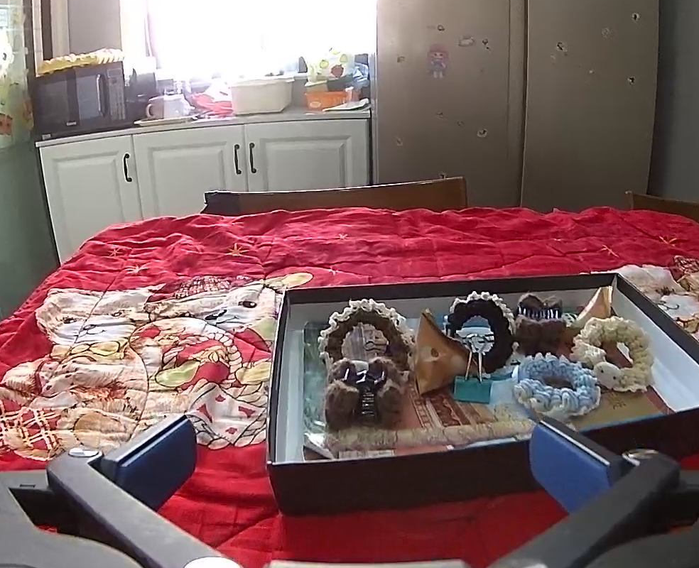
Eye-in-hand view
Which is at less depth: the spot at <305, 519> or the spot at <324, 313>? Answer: the spot at <305, 519>
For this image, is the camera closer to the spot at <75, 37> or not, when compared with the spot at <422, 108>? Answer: no
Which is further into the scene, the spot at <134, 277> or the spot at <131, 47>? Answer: the spot at <131, 47>
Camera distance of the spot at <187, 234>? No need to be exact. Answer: approx. 71 centimetres
